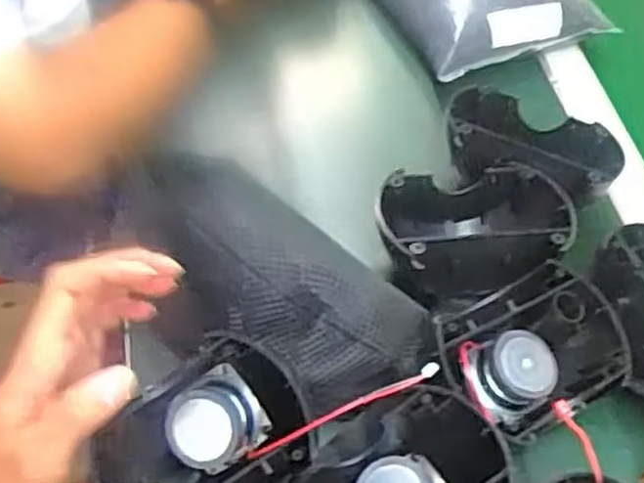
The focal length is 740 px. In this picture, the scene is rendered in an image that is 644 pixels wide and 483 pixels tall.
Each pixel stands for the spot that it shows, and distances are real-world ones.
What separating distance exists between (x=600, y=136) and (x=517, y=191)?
0.09m

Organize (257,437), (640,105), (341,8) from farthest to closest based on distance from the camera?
1. (640,105)
2. (341,8)
3. (257,437)

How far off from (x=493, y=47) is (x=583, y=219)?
7.63 inches

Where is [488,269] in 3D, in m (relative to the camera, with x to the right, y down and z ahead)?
(0.119, 0.020, 0.528)

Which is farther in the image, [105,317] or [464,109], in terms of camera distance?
[464,109]

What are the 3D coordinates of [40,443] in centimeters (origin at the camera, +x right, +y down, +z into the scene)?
(-13.4, 9.6, 34.8)

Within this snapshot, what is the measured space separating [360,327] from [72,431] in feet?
0.57

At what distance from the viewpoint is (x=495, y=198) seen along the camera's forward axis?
1.836ft

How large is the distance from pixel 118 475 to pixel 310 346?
0.14 m

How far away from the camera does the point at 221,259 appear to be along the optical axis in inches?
16.78

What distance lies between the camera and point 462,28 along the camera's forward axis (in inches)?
25.51

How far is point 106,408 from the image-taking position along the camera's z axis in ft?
1.15

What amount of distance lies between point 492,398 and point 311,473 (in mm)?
126

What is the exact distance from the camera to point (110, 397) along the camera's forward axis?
353 mm

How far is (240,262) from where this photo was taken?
42.4 cm

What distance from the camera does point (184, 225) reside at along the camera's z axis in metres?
0.43

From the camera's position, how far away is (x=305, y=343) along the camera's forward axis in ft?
1.42

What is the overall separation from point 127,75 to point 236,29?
0.523ft

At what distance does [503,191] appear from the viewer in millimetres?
558

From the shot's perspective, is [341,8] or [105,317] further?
[341,8]

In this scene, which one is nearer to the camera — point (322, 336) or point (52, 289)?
point (52, 289)

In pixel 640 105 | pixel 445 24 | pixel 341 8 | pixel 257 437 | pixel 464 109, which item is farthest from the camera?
pixel 640 105

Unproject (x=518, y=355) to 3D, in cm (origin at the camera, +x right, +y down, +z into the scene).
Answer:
(12.3, 7.1, 46.3)
